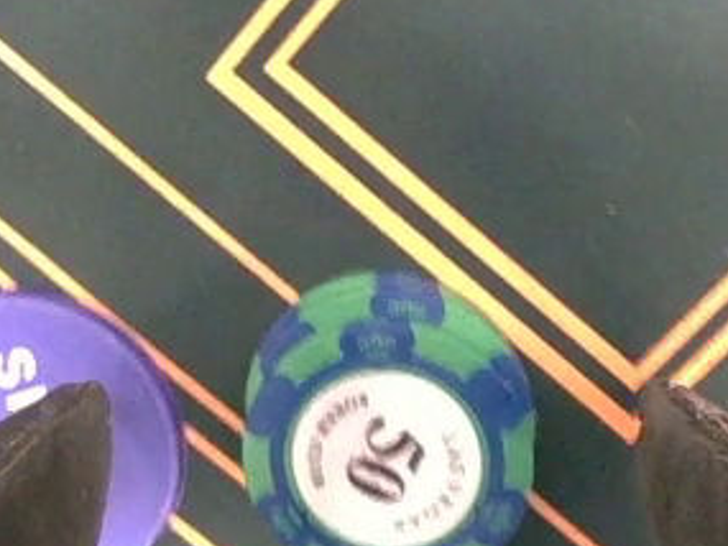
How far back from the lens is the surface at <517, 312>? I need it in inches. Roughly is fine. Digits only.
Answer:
6
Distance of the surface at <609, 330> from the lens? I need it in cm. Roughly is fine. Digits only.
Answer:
15
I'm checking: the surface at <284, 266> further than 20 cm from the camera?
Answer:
No.
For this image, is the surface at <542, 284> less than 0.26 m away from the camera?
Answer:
Yes.
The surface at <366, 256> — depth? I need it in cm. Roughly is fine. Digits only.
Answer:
15
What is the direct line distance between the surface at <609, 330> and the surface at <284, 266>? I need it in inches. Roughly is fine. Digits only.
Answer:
2
